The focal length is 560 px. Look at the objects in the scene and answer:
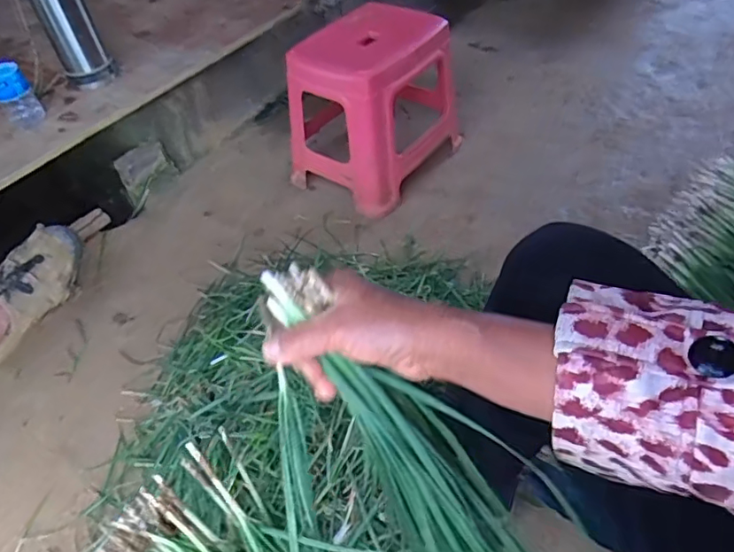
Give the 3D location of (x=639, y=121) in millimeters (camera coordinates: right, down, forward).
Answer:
(727, -411, 1482)

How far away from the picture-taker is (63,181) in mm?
1768

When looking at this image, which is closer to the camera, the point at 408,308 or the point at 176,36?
the point at 408,308

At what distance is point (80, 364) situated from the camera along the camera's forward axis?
1010 mm

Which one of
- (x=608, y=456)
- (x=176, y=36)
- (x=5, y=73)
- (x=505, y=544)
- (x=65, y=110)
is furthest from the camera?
(x=176, y=36)

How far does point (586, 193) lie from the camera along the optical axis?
1253mm

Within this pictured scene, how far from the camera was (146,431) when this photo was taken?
0.898 m

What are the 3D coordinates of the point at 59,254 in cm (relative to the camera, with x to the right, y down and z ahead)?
(-51.9, -3.6, 95.3)

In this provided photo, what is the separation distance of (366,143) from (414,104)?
432 millimetres

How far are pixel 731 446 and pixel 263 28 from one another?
1.455 metres

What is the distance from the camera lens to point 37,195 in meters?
1.783

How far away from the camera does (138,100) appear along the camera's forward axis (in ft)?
3.911

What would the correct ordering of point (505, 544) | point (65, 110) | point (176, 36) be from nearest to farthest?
point (505, 544) < point (65, 110) < point (176, 36)

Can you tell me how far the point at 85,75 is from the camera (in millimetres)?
1209

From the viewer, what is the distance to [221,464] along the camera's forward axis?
2.431 feet

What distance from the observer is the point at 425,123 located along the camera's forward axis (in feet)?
5.069

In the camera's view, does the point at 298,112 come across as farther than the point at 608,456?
Yes

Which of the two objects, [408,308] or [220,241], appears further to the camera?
[220,241]

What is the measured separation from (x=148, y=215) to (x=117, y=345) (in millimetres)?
401

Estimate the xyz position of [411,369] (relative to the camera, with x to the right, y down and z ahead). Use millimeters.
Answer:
(29, 62, 374)

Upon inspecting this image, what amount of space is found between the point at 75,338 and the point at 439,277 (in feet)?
2.257

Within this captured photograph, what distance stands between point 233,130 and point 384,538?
1.180 metres

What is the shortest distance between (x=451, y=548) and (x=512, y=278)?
0.460 meters
